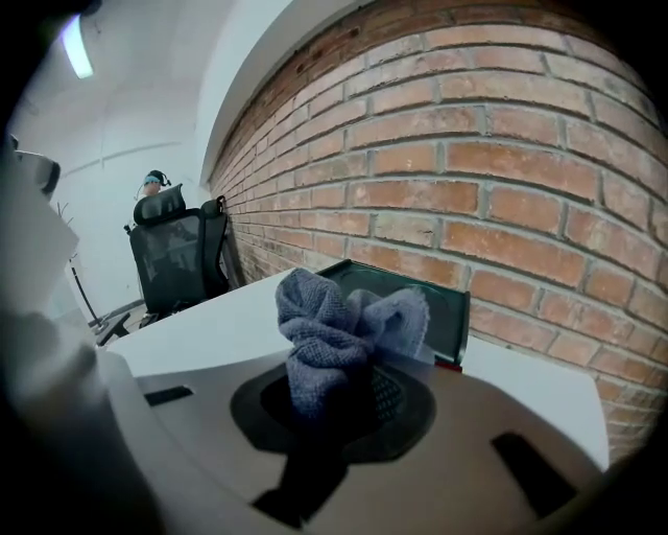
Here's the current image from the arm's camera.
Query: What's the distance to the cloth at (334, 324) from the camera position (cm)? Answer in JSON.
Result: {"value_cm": 8.7}
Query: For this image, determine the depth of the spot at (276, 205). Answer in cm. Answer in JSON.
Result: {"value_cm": 53.0}
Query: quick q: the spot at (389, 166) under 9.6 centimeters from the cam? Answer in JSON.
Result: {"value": false}
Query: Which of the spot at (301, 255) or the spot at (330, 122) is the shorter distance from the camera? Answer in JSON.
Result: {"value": "spot at (330, 122)"}
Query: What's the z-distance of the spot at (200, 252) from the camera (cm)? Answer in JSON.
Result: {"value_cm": 63.1}
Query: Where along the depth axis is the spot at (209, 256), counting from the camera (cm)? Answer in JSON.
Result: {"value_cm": 102.1}
